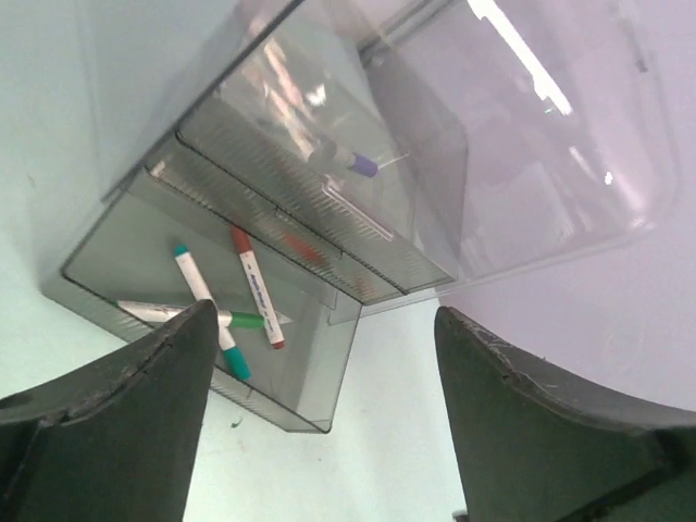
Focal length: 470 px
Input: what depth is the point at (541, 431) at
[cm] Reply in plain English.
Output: About 7.9cm.
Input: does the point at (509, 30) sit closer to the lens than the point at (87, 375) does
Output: No
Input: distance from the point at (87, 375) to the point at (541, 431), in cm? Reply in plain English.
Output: Approximately 8.4cm.
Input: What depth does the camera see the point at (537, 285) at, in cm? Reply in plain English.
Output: Roughly 62.4cm.
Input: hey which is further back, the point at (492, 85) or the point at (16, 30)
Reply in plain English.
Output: It would be the point at (492, 85).
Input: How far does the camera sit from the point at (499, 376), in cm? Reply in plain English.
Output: I'd say 9.7cm.
